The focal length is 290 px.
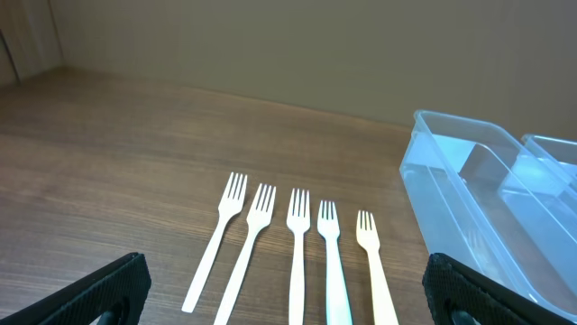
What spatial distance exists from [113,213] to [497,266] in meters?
0.361

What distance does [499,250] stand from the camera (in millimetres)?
215

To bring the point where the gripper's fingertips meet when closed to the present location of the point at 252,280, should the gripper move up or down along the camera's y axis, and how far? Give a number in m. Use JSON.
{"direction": "down", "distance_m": 0.076}

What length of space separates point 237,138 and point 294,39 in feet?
0.744

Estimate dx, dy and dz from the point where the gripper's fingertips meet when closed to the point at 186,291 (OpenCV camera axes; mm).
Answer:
(-90, 79, 161)

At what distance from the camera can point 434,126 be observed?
1.422 feet

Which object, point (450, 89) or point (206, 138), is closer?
point (206, 138)

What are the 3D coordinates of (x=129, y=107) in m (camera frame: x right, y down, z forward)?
(-0.281, -0.098, 0.512)

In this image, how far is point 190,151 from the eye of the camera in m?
0.432

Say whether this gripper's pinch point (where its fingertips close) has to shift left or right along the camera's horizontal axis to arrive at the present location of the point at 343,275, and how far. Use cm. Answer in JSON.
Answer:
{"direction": "right", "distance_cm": 5.5}

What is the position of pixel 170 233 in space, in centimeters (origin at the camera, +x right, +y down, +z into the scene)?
(-12.4, 7.3, 30.4)

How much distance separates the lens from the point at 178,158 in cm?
41.3

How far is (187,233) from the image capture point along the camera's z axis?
30.8 cm

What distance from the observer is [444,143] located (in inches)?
17.64

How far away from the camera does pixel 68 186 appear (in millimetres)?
337

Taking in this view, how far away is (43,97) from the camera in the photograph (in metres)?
0.498

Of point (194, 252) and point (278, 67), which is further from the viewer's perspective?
point (278, 67)

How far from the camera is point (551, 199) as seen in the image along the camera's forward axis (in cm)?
37.1

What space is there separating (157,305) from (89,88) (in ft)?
1.601

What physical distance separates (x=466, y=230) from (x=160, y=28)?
607 millimetres

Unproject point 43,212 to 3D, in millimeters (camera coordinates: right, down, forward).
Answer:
(-256, 51, 302)

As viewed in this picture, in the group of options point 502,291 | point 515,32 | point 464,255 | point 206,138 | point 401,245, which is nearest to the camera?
point 502,291

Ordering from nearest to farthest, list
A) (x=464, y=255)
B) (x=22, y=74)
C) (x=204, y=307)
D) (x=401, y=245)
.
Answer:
(x=204, y=307) → (x=464, y=255) → (x=401, y=245) → (x=22, y=74)

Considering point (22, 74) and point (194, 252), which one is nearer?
point (194, 252)

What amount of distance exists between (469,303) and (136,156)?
420mm

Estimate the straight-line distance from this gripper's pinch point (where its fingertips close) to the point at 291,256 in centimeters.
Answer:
21.8

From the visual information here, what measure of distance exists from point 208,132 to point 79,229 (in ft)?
0.781
